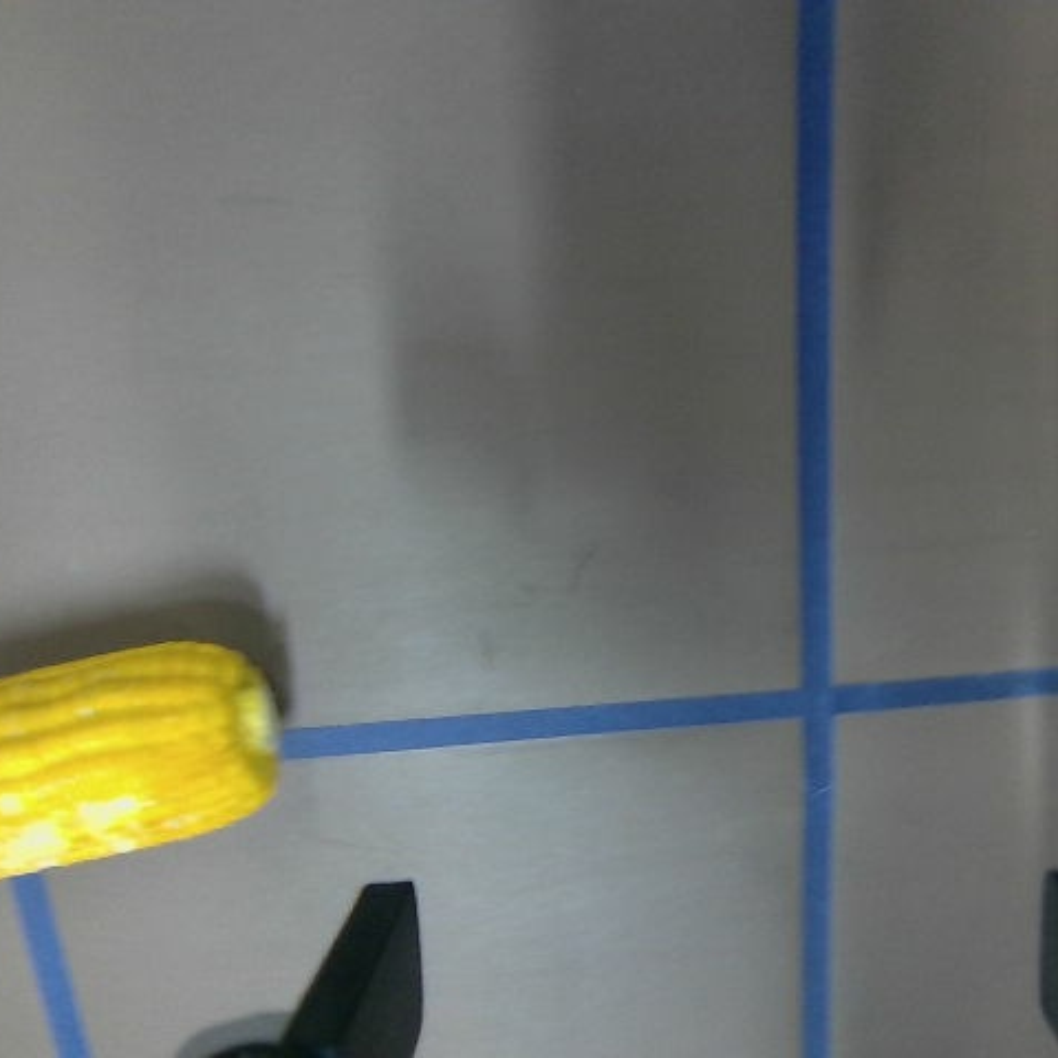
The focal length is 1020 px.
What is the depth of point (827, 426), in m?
0.29
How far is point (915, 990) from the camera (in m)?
0.35
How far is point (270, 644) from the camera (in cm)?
28.9
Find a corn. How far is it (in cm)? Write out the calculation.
Position in the image: (124, 750)
Endpoints: (74, 661), (114, 851)
Size in pixels = √((114 − 74)² + (851 − 661)²) = 194 px
True size ≈ 5.1 cm
Depth = focal length × true size ÷ size in pixels = 1020 × 5.1 ÷ 194 = 26.8 cm
